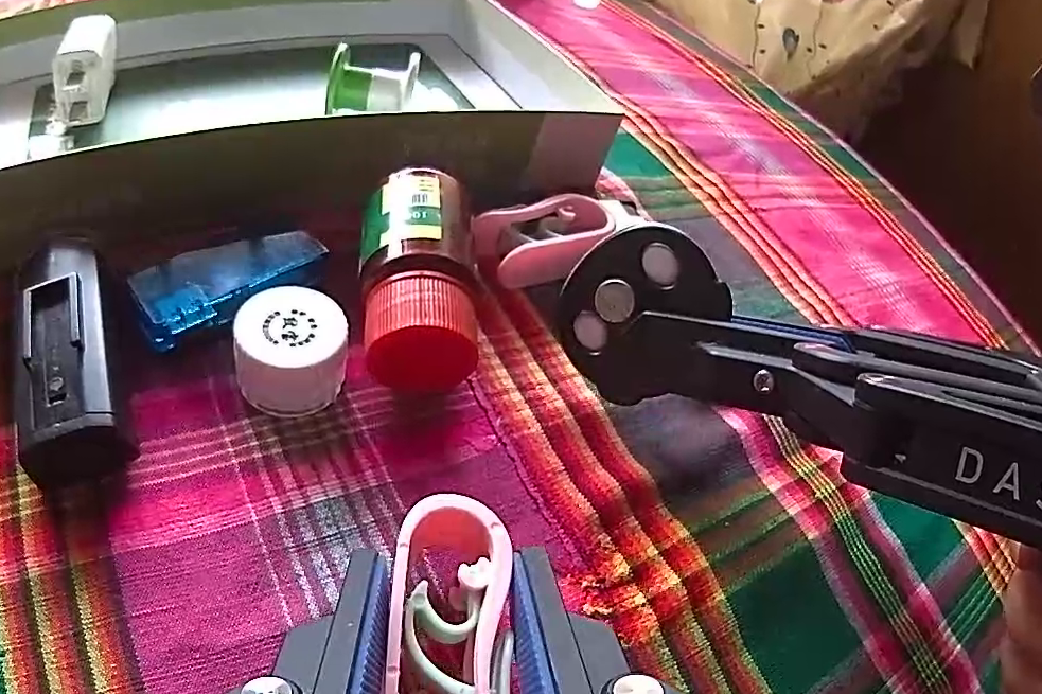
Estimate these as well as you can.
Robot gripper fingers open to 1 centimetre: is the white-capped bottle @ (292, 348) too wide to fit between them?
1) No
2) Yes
2
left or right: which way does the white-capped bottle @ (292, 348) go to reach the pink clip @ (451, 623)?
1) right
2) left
1
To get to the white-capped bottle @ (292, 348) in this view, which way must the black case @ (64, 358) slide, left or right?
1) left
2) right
2
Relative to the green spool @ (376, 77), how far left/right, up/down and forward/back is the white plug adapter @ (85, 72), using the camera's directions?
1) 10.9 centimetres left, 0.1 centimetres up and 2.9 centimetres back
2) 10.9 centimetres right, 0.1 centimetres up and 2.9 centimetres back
1
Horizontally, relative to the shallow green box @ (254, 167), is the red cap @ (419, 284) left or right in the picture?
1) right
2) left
1
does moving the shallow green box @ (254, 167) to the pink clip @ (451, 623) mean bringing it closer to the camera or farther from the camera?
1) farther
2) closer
2
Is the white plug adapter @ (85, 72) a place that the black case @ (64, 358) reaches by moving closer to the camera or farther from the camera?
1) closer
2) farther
2
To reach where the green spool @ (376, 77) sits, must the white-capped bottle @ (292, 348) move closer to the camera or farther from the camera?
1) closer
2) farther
2
